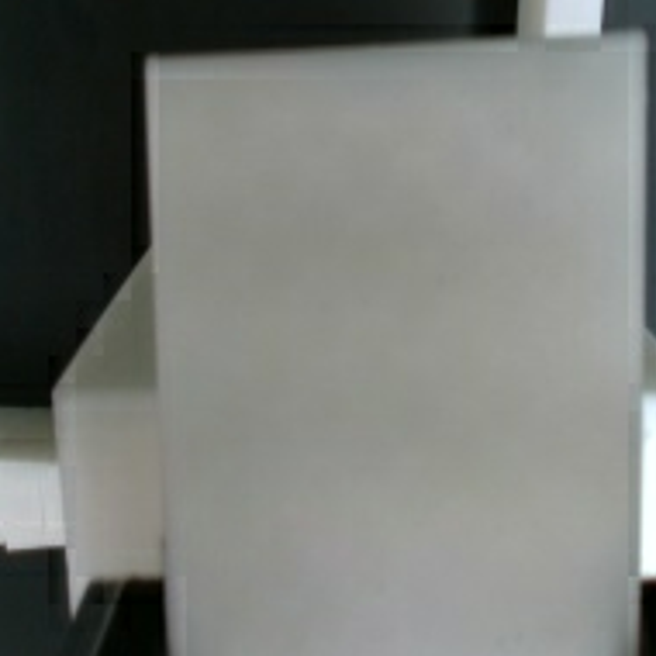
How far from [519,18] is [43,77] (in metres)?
0.19

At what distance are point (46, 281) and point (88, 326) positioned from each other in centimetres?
1.9

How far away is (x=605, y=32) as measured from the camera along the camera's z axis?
0.706 ft

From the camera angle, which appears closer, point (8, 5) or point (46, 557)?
point (8, 5)

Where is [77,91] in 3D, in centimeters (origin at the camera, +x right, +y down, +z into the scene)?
(-9.8, -5.2, 22.0)

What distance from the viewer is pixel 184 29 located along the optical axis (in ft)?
0.71

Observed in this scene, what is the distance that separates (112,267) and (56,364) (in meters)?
0.04

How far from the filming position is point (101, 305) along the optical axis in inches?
9.26

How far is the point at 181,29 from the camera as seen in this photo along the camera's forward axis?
0.21 meters

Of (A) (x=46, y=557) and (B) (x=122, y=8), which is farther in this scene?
(A) (x=46, y=557)

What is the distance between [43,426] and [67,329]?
24 mm

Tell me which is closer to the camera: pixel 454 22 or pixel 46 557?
pixel 454 22

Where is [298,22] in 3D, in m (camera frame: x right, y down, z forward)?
(-0.011, -0.067, 0.214)

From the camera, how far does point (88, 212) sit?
0.23 m

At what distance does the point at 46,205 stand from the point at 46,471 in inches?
2.36

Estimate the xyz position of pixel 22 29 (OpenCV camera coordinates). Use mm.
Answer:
(-117, -64, 216)

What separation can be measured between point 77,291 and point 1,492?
0.173 feet

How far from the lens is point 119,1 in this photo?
21.4 centimetres

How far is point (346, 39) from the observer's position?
0.22m

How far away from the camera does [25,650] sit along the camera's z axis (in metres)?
0.26

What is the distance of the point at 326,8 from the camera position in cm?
21.3
